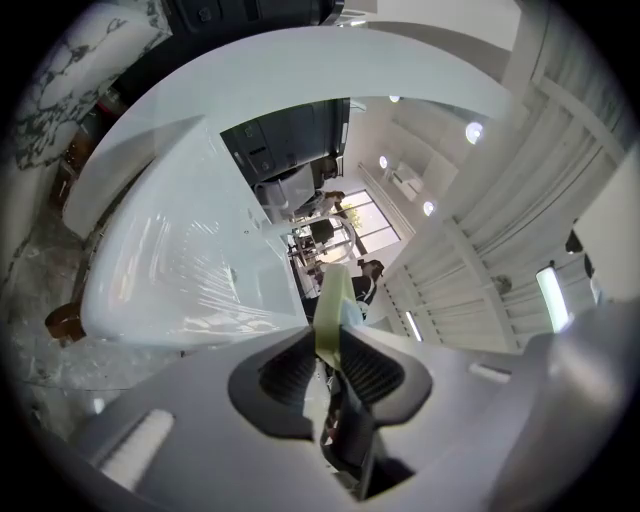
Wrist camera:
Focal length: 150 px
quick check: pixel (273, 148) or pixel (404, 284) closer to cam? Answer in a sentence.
Checking pixel (273, 148) against pixel (404, 284), the one with less depth is pixel (273, 148).
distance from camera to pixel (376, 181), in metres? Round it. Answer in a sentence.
In camera coordinates, pixel (376, 181) has a depth of 5.9 m.
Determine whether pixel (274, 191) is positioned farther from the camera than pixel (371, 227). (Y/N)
N
